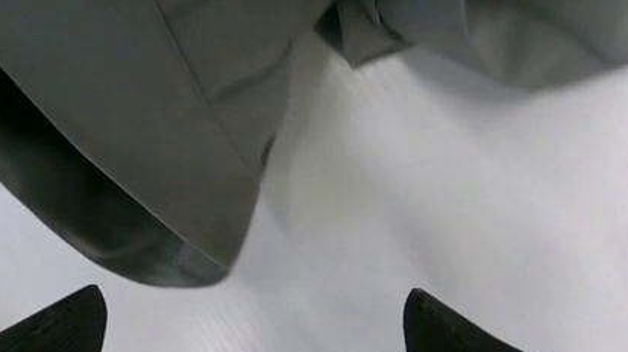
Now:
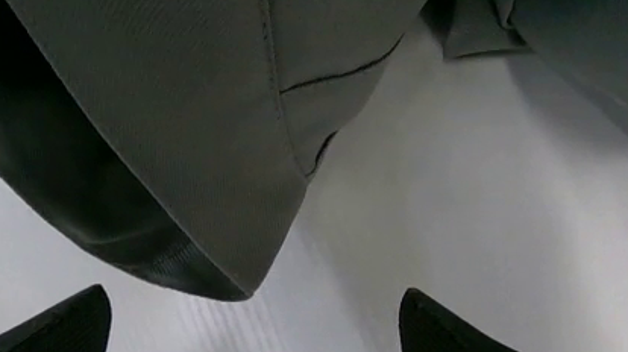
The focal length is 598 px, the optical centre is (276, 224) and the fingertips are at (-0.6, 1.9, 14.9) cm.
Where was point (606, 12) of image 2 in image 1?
out of view
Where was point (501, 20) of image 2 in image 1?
[378, 26]
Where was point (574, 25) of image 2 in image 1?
[420, 11]
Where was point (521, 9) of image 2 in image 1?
[386, 14]
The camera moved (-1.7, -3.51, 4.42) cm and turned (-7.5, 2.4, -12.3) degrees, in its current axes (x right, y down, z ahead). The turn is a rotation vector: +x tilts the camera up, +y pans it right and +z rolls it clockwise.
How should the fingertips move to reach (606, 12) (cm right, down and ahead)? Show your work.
Match in image 1: out of view, so can't triangulate
Depth ≈ 14.0 cm
Right of the camera = (x − centre x) × depth / focal length = (606 − 276) × 14.0 / 598 = 7.7 cm
Down from the camera = (y − centre y) × depth / focal length = (12 − 224) × 14.0 / 598 = -5.0 cm
Offset = (right, down, depth) − fingertips = (7.7, -5.0, 14.0) − (-0.6, 1.9, 14.9) = (8.3, -6.9, -0.9) cm
Would the fingertips close on that exact spot? no
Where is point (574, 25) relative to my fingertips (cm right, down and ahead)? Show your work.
Match in image 1: (420, 11)
Lens distortion: small
Without the rotation = (420, 11) rotated by (7.5, -2.4, 12.3) degrees = (453, -43)
Disparity in x = 453 − 574 = -121 px
Pixels from centre = 453 − 276 = 177 px
Depth = (focal length × move right − pixels from centre × move ahead) / disparity = (598 × (-1.7) − 177 × 4.42) / (-121) = (-1016.6 − 782.34) / (-121) = -1798.94 / (-121) = 14.9 cm
Right of the camera = (x − centre x) × depth / focal length = (574 − 276) × 14.9 / 598 = 7.4 cm
Down from the camera = (y − centre y) × depth / focal length = (25 − 224) × 14.9 / 598 = -5.0 cm
Offset = (right, down, depth) − fingertips = (7.4, -5.0, 14.9) − (-0.6, 1.9, 14.9) = (8.0, -6.9, 0.0) cm
Would the fingertips close on that exact spot? no
